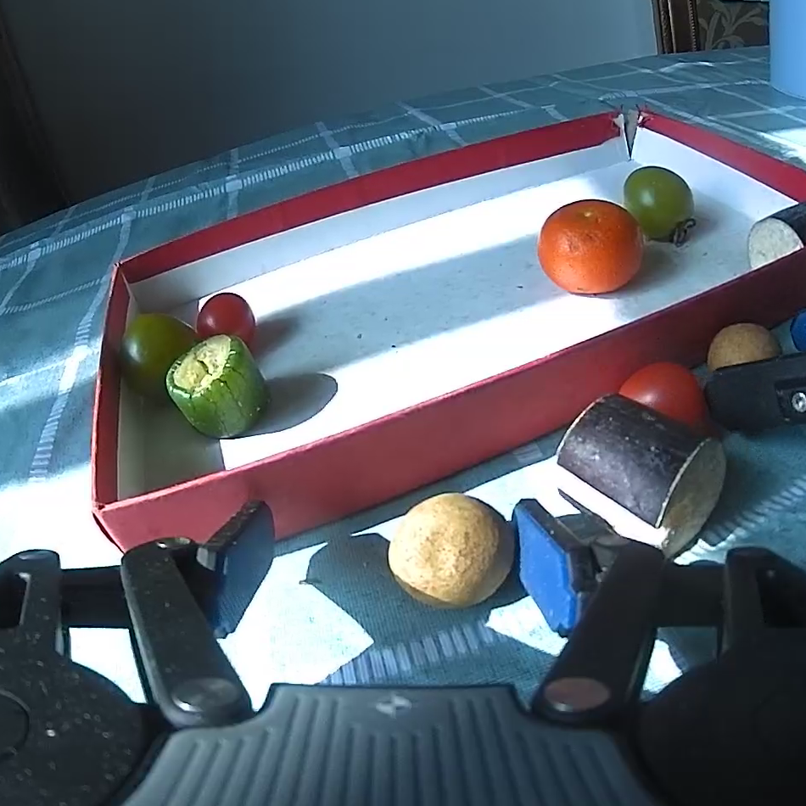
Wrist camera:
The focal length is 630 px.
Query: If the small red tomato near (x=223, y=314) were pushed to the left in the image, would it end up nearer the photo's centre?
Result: no
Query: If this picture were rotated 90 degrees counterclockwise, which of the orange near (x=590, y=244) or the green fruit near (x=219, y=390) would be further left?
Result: the orange
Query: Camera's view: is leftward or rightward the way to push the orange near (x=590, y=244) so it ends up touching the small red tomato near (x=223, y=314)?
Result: leftward
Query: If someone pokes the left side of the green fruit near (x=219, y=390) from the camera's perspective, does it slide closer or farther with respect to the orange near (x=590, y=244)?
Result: closer
